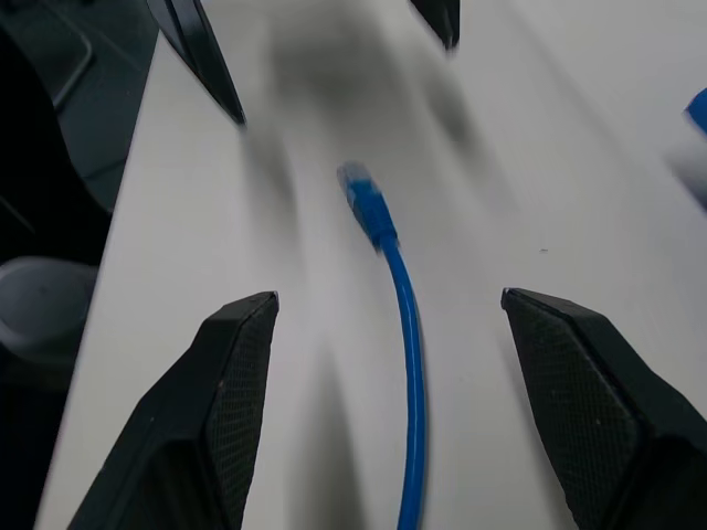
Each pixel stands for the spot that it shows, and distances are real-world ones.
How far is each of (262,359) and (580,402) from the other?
5.8 cm

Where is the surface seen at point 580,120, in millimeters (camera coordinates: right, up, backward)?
(109, 67, -203)

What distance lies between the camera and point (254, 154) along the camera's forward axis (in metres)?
0.213

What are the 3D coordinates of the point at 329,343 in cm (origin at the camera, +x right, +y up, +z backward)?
(-0.6, -2.8, -15.5)

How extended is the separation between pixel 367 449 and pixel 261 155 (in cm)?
14.3

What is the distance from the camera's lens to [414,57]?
0.238 m

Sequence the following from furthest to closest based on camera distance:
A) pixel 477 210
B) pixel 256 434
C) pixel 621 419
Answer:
pixel 477 210 > pixel 256 434 > pixel 621 419

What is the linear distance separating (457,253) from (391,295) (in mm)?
32

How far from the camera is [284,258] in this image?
7.02 inches

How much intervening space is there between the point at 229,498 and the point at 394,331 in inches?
3.72

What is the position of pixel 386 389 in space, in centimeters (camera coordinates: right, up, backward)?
(1.3, -4.1, -14.3)

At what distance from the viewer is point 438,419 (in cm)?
13.5

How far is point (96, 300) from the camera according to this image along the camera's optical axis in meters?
0.180

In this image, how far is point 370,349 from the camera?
151 millimetres

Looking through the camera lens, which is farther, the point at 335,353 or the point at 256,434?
the point at 335,353

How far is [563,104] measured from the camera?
0.687ft

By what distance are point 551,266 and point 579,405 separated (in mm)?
103

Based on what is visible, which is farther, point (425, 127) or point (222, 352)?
point (425, 127)

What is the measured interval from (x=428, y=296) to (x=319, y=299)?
0.040 meters

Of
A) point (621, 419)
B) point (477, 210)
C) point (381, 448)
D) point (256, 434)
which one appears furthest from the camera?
point (477, 210)

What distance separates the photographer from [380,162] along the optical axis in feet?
0.659

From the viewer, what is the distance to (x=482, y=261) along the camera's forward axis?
16.6 cm
